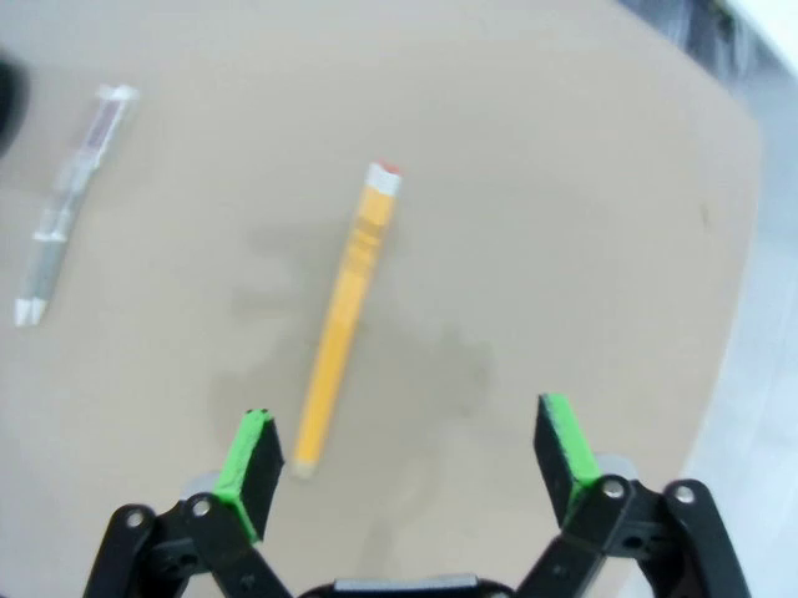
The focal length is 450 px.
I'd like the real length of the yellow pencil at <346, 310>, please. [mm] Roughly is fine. 181 mm
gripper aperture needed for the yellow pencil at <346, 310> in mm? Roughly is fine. 17 mm
